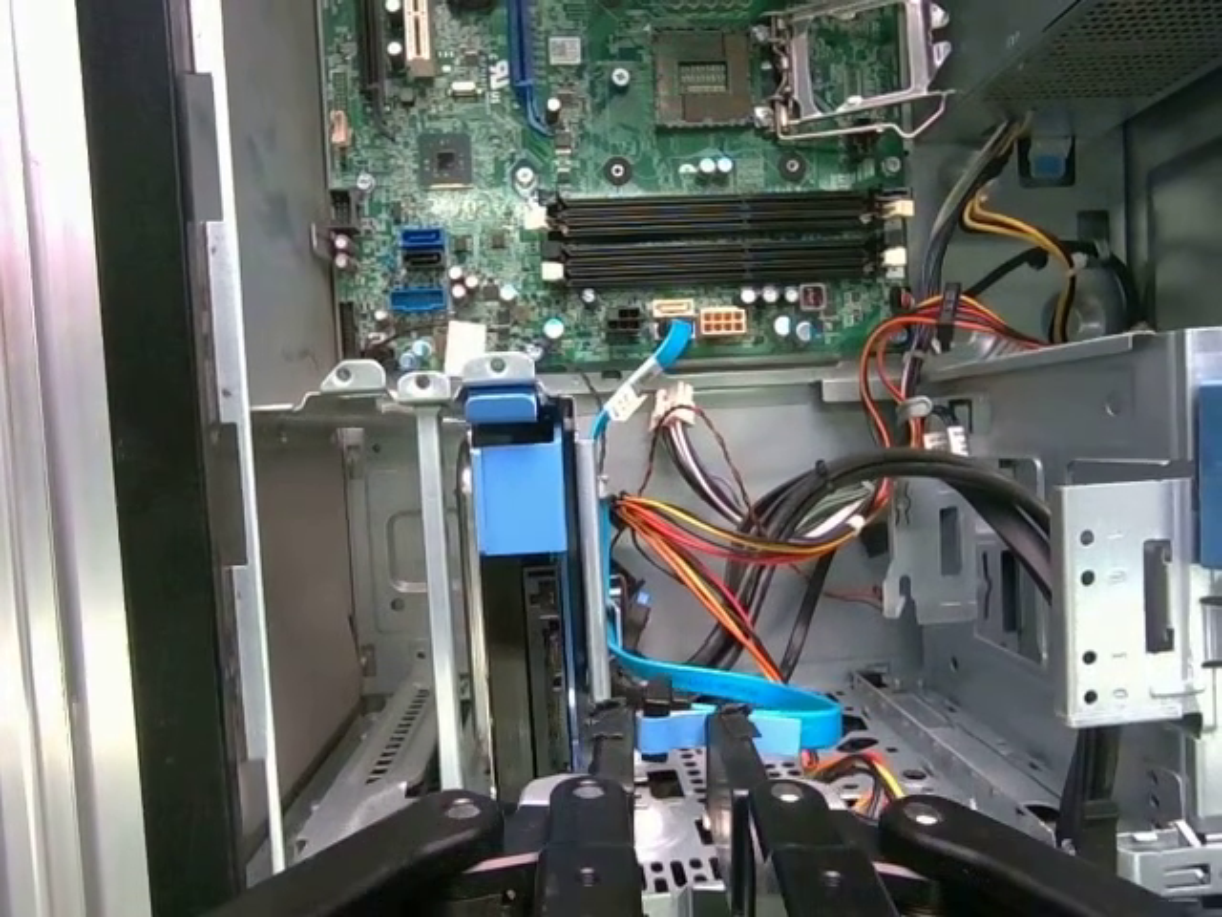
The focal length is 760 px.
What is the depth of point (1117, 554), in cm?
18.6
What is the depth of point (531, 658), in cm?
18.8
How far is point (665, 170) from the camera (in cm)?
31.8
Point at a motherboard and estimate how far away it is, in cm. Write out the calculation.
Pixel: (562, 172)
Edges: (331, 186), (904, 186)
Size in the image = 904 - 331 = 573 px
Physical size ≈ 24.3 cm
Distance = focal length · physical size / size in the image = 760 · 24.3 / 573 = 32.2 cm
